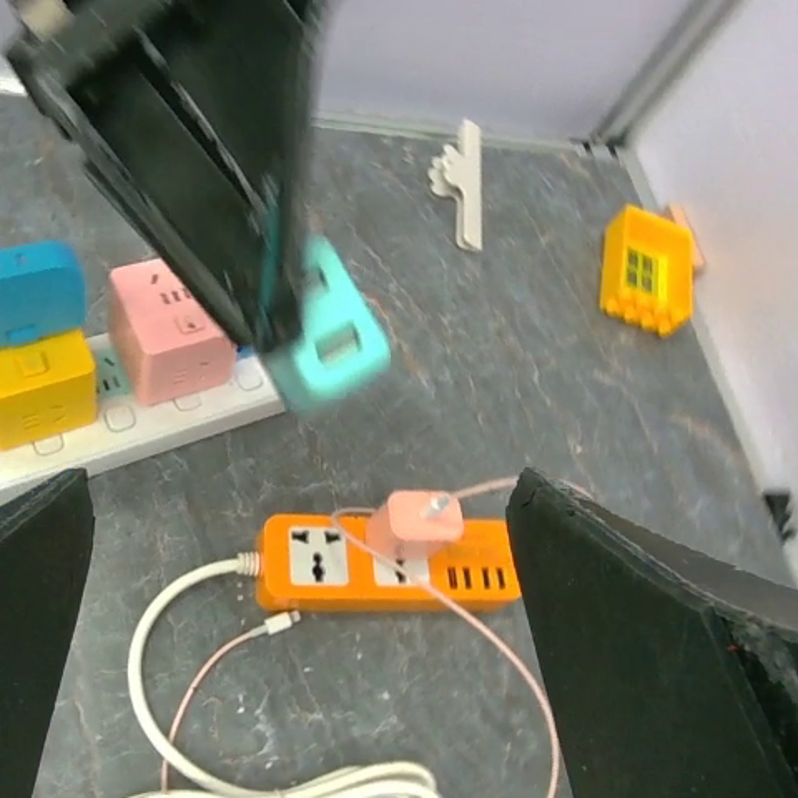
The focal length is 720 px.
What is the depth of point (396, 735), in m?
0.404
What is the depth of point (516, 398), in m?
0.535
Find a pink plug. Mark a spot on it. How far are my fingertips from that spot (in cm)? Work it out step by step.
Where the fingertips would meet: pixel (299, 482), depth ≈ 15.0 cm
Pink plug: pixel (416, 524), depth ≈ 38.5 cm
Forward = object depth − fingertip depth = 38.5 − 15.0 = 23.5 cm
Right of the fingertips ≈ 6.0 cm
Down from the fingertips ≈ 4.9 cm
Distance = √(forward² + right² + down²) = √(23.5² + 6.0² + 4.9²) = 24.7 cm
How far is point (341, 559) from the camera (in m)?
0.411
